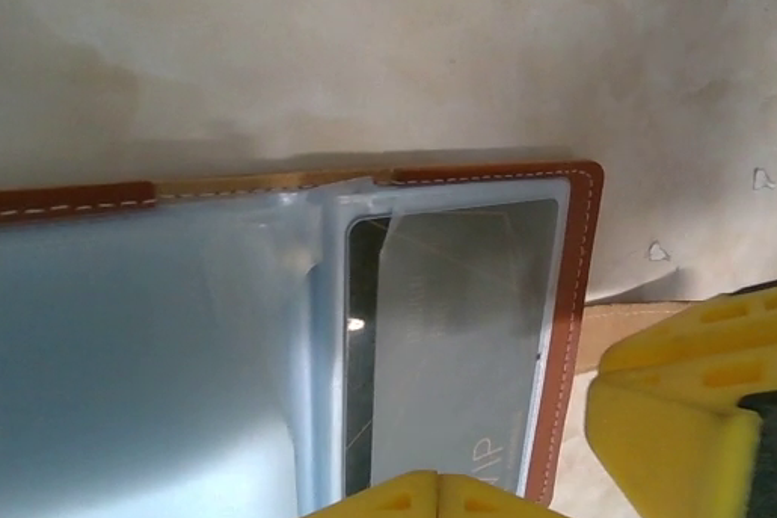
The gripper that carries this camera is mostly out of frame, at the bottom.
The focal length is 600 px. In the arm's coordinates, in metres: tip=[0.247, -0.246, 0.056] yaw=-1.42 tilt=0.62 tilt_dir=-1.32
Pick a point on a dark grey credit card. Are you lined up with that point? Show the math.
Dark grey credit card: at (451, 326)
Spot straight below the gripper: (347, 410)
Gap right in the image ≈ 0.026 m
Gap up in the image ≈ 0.011 m
Image right, in the arm's axes = (cos(yaw), sin(yaw)) = (cos(-1.42), sin(-1.42)) = (0.150, -0.989)
Image up, in the arm's axes = (-sin(yaw), cos(yaw)) = (0.989, 0.150)
Move = gap right · image right + gap up · image up = 0.026 · (0.150, -0.989) + 0.011 · (0.989, 0.150) = (0.015, -0.024) m
Goal = tip + move = (0.247, -0.246) + (0.015, -0.024) = (0.262, -0.270) m
Distance to move = √(0.015² + (-0.024)²) = 0.028 m
Lined up (within 0.02 m)? 0.028 ≥ 0.02, so no
